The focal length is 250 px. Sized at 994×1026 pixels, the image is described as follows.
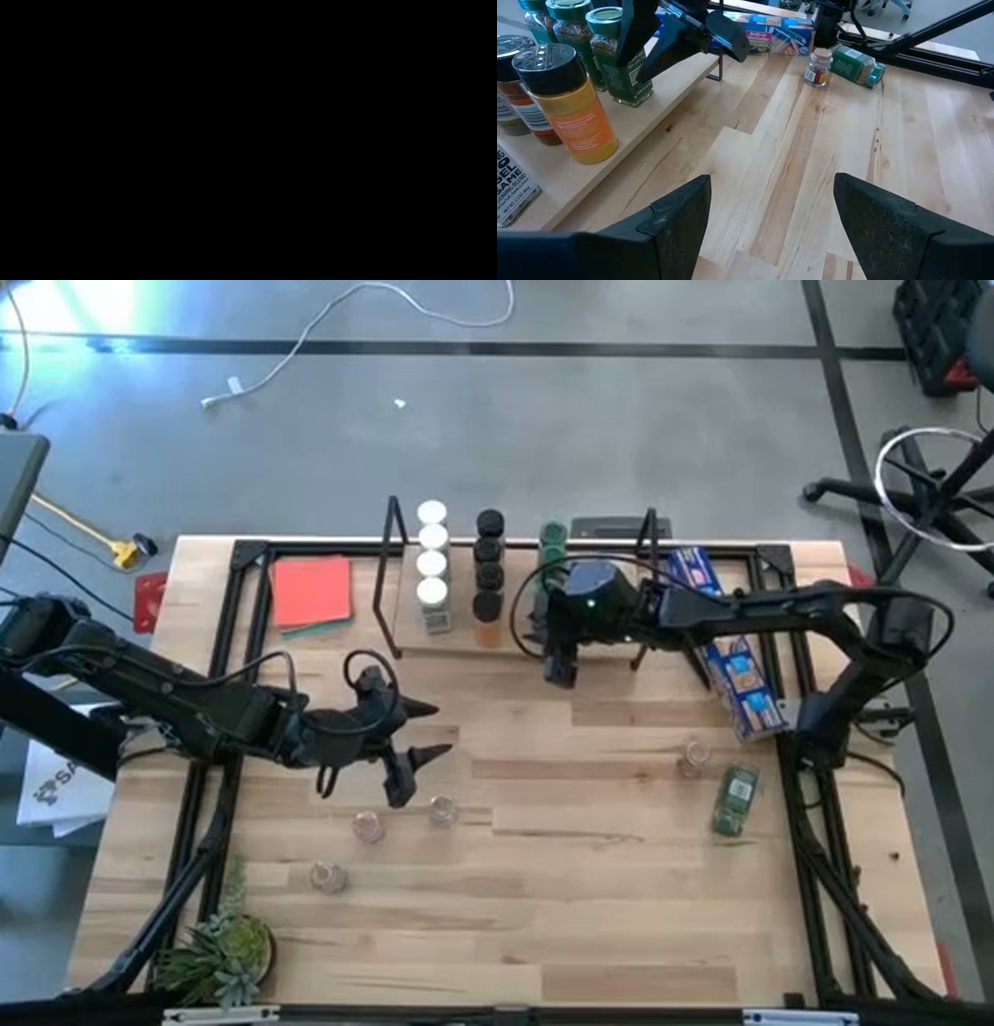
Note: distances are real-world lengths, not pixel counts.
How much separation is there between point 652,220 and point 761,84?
16.30 inches

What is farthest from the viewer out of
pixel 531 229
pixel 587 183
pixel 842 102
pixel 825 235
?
pixel 842 102

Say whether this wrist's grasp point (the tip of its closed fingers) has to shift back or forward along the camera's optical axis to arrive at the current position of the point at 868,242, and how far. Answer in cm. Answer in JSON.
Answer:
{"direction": "back", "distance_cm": 2.8}

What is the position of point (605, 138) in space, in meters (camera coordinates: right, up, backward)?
(-0.145, 0.004, -0.255)

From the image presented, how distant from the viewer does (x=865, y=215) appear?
8.2cm

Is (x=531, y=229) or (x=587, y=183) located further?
(x=587, y=183)

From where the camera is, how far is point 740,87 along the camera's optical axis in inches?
17.67

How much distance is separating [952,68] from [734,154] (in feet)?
1.634

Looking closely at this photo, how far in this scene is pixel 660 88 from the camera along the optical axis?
357 millimetres

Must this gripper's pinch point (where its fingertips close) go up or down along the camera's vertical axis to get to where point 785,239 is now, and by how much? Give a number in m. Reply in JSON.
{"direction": "down", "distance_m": 0.086}

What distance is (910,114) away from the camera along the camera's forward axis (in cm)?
43.0

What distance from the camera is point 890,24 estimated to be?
102.70 inches

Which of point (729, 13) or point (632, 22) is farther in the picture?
point (729, 13)

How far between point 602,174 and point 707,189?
214 millimetres

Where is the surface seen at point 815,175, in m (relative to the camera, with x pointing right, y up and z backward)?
(0.089, -0.044, -0.329)

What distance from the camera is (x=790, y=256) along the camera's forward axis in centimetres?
25.7

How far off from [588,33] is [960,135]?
21.77 inches

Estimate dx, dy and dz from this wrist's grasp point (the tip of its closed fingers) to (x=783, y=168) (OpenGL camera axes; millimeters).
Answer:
(37, -17, -222)

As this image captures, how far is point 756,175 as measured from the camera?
323mm

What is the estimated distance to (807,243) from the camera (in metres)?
0.268

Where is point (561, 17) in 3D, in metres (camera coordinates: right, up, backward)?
(-0.203, 0.136, -0.272)

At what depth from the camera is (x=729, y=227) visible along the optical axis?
10.78 inches

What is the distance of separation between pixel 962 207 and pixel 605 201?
0.430 meters

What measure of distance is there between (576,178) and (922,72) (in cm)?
64.0

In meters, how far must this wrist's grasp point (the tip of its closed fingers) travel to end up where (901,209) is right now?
0.051

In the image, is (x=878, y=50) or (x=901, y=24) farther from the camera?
(x=901, y=24)

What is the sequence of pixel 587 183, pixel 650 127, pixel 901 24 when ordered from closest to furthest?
pixel 587 183
pixel 650 127
pixel 901 24
